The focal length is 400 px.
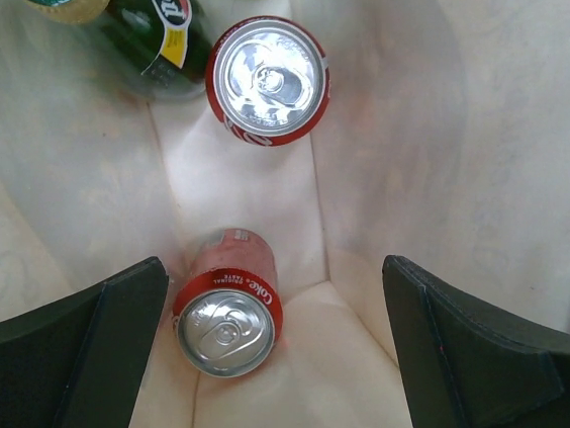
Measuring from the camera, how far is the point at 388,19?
0.196m

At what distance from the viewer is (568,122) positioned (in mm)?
126

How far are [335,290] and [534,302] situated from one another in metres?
0.193

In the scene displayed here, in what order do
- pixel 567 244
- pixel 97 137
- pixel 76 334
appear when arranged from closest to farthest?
pixel 76 334, pixel 567 244, pixel 97 137

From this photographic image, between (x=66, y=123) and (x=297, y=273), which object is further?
(x=297, y=273)

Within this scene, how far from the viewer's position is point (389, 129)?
227mm

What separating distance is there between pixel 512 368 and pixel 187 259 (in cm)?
26.6

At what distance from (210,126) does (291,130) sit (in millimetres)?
121

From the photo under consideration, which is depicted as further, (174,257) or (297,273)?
(297,273)

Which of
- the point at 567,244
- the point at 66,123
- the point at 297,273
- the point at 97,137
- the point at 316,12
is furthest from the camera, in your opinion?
the point at 297,273

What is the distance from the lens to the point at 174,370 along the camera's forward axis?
0.243 metres

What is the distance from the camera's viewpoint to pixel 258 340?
0.223 meters

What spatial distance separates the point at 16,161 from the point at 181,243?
0.149 meters

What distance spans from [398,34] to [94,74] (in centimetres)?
17.2

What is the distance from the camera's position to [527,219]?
0.140 meters

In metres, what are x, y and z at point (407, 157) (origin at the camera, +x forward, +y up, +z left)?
(0.214, 0.031, -0.067)

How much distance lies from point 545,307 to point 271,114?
0.458ft

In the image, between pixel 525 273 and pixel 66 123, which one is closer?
pixel 525 273

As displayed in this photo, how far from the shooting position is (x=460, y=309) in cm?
9.0

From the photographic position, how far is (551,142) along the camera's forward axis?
0.132m

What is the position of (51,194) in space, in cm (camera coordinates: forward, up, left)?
(18.3, 0.9, 10.8)

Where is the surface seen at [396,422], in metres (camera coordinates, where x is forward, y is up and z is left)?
(0.185, -0.099, -0.053)

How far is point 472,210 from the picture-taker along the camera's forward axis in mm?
168
